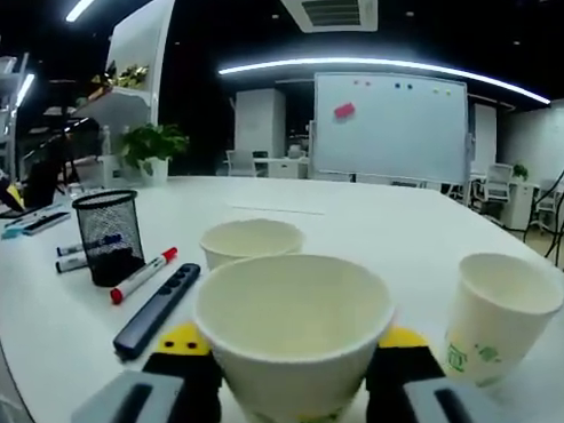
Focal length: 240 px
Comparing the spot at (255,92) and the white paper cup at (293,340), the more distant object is the spot at (255,92).
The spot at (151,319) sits 16.5 cm from the camera.
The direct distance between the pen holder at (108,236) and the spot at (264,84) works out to 614.9 cm.
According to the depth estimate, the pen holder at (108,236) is 21.1 cm from the camera.
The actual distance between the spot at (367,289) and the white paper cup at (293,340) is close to 4.8 cm.
